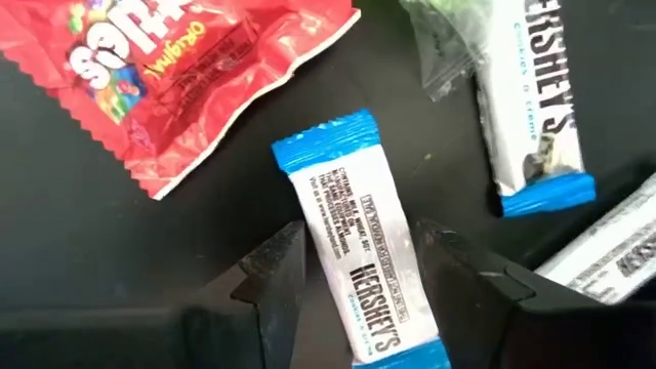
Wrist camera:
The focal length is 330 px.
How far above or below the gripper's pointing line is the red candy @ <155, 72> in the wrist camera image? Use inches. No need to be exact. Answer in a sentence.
For the arm to point straight at the red candy @ <155, 72>, its up/down shift in the gripper's own frame is 2 inches up.

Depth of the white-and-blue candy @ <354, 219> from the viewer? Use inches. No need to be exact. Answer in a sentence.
The camera sees the white-and-blue candy @ <354, 219> at a depth of 4 inches.

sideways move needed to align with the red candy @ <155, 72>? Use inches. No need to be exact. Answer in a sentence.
Measured sideways from the fingers, the position of the red candy @ <155, 72> is 2 inches to the left.

